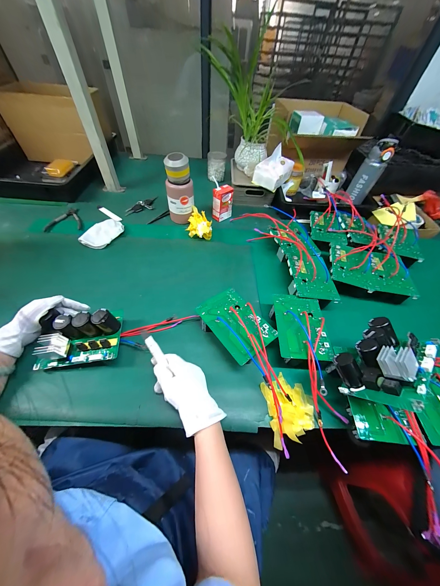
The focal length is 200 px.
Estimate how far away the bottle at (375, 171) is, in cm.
72.4
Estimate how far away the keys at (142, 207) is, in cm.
78.5
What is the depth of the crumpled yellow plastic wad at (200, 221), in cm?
69.2
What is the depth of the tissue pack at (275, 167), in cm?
74.5
